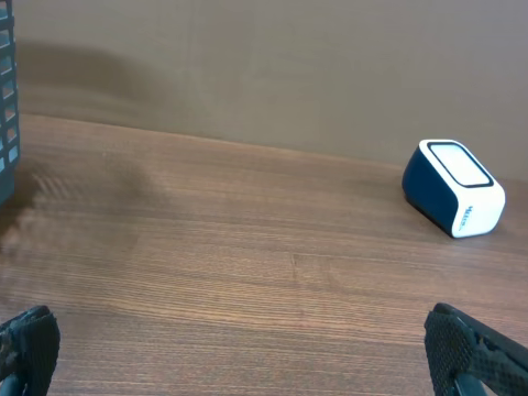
Is the scanner near column 452, row 187 beyond where the jaws end up after a 80 cm advance along their pointing direction? Nope
For the next grasp on the scanner near column 452, row 187, shift left or shift right? Right, I think.
